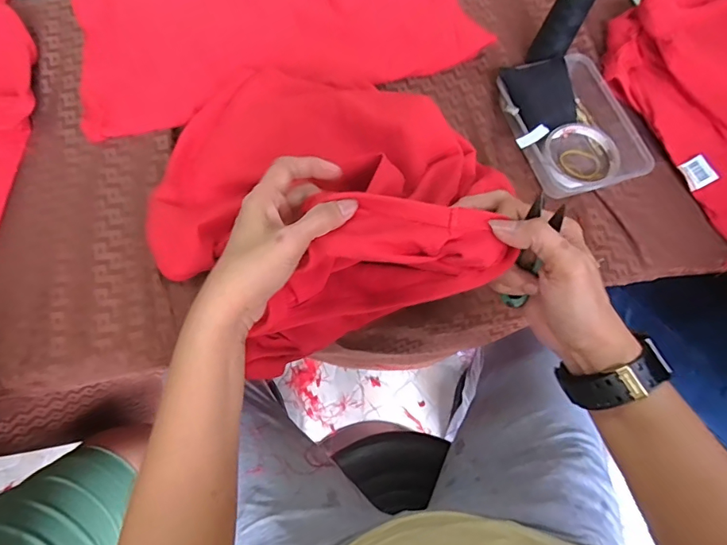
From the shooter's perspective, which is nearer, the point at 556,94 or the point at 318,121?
the point at 318,121

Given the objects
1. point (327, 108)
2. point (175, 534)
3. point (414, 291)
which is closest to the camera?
point (175, 534)

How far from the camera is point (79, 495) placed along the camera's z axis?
0.54m

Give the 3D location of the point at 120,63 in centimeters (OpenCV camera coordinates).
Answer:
(-29.6, -25.3, 54.0)

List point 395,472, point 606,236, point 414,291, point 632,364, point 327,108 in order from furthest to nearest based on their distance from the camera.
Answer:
point 395,472 → point 606,236 → point 327,108 → point 414,291 → point 632,364

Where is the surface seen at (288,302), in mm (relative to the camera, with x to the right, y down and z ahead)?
(-69, 27, 409)

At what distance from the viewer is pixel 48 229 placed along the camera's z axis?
0.48m

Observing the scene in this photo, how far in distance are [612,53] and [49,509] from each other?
2.874ft

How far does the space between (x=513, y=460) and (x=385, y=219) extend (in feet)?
1.18

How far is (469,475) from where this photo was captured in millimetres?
551

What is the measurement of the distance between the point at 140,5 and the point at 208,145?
0.24 meters

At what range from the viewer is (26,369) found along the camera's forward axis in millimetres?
427

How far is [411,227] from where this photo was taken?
1.105ft

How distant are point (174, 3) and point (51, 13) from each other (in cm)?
16.9

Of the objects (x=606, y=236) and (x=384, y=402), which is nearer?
(x=606, y=236)

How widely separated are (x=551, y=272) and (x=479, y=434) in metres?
0.34

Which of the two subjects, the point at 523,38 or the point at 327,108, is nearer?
the point at 327,108

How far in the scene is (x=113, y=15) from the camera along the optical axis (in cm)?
55.9

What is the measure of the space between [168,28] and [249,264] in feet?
1.41

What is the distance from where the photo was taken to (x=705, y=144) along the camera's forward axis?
564 millimetres

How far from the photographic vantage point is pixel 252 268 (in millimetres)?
304

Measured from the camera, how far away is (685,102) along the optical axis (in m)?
0.58

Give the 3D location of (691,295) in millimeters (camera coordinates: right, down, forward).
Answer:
(420, 29, 629)
